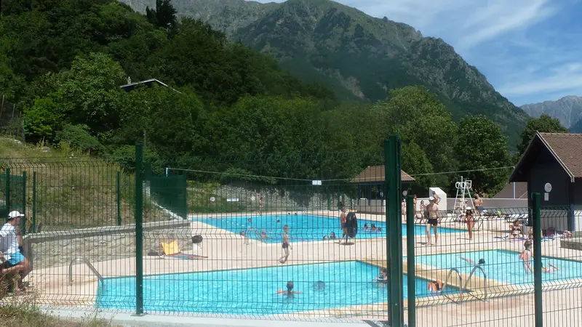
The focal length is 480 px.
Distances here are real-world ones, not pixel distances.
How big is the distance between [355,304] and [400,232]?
2150mm

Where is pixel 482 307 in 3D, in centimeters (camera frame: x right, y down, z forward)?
(279, 209, 692)

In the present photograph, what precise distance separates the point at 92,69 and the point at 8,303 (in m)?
37.4

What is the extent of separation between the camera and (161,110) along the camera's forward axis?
126 feet

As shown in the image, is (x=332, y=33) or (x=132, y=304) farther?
(x=332, y=33)

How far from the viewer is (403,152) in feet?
141

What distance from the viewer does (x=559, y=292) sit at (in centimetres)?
802

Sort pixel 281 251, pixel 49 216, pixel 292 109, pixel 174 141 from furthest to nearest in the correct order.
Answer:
pixel 292 109 > pixel 174 141 > pixel 49 216 > pixel 281 251

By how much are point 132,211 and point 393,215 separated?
9642mm

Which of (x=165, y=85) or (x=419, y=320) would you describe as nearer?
(x=419, y=320)

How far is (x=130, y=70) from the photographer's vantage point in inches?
2002

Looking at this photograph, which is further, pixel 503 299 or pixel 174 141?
pixel 174 141

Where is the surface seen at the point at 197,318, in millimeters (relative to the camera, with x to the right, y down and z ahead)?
(-1155, 1919, 5883)

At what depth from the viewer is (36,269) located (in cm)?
978

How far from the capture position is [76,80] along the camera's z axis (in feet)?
125

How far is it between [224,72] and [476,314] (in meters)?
50.6

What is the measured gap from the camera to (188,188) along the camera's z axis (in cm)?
675

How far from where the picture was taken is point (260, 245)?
8.99 m

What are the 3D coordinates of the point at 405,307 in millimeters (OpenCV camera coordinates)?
(1537, 1927, 6387)

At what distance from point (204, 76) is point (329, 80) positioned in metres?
20.9

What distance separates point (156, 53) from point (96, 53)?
904cm

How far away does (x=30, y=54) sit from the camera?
150 ft

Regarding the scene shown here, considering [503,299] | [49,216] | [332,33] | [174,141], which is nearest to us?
[503,299]
